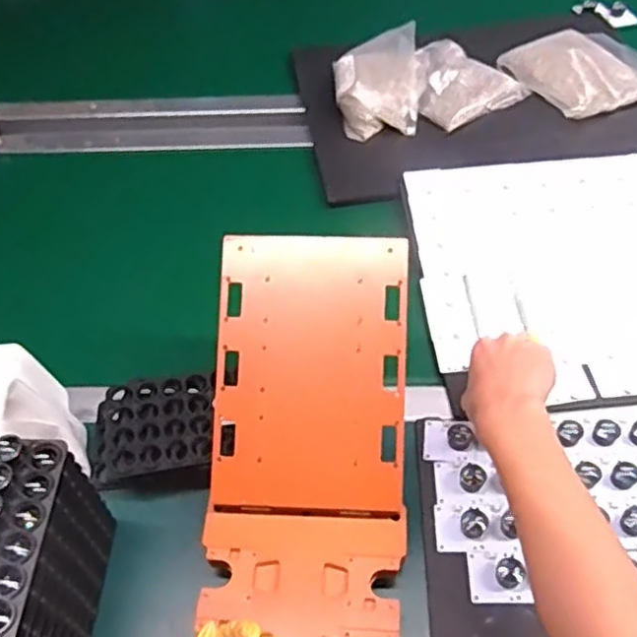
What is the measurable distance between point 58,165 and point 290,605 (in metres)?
0.69

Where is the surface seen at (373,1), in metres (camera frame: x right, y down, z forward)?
(0.095, -0.542, 1.275)

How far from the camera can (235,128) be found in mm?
964

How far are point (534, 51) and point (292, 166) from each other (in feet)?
1.31

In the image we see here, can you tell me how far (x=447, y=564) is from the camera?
0.54 meters

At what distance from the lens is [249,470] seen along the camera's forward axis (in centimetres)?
54.4

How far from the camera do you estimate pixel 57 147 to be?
3.125 ft

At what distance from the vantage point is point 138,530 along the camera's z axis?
1.875 ft

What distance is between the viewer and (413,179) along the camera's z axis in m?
0.86

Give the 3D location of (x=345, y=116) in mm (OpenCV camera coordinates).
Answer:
(33, -255, 928)

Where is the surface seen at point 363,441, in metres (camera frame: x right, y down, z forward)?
(0.037, 0.106, 0.544)

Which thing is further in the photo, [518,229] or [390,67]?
[390,67]

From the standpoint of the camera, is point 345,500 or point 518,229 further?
point 518,229

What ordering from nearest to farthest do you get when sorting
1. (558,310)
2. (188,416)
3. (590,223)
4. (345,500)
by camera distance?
(345,500) → (188,416) → (558,310) → (590,223)

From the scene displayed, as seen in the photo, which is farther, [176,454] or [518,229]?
[518,229]

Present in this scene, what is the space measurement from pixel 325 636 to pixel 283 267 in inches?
12.15

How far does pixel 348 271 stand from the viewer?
583mm

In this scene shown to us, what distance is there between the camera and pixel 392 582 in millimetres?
535

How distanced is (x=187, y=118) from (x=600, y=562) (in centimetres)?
80.4

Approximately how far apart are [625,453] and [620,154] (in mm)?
436

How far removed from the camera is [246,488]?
0.54 meters

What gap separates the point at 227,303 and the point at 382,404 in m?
0.16

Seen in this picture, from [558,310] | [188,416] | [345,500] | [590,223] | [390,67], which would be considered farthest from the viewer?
[390,67]
